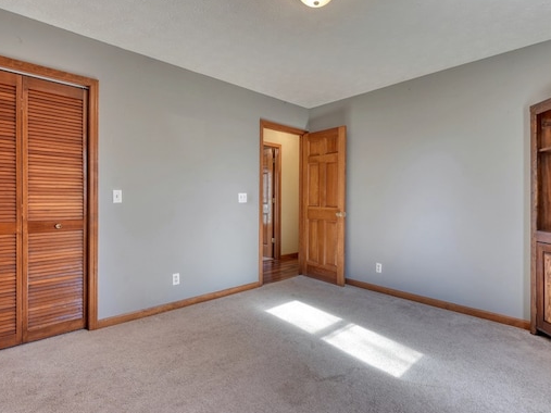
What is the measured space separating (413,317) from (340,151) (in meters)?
2.09

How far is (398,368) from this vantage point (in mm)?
2004

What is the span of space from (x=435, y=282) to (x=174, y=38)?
3346 millimetres

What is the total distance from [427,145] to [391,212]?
2.76 ft

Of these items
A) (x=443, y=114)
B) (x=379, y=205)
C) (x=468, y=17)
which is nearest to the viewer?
(x=468, y=17)

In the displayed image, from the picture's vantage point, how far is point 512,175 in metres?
2.57

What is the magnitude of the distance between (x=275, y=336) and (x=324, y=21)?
245 centimetres

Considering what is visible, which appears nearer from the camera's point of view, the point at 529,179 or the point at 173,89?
the point at 529,179

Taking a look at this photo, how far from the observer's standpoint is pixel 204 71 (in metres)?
3.24

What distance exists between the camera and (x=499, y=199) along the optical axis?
2654mm

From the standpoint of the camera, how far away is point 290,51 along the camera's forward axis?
2689 mm

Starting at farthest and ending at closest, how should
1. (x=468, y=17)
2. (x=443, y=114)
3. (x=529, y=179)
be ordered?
(x=443, y=114) → (x=529, y=179) → (x=468, y=17)

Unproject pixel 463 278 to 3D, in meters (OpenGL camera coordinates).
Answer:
(1.86, -0.71, -2.91)

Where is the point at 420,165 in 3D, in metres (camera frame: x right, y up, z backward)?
(1.58, 0.44, -3.22)

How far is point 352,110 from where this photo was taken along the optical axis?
3875 mm

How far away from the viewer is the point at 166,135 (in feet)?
10.2

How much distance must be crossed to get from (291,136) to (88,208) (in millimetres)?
3700

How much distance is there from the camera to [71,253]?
269 cm

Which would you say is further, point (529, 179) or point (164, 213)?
point (164, 213)

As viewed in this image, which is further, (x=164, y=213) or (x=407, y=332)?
(x=164, y=213)

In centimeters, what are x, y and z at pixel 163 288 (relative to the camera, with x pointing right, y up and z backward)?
(-108, -80, -315)

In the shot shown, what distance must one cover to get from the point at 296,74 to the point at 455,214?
2.17m

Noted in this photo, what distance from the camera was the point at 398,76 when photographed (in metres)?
3.18
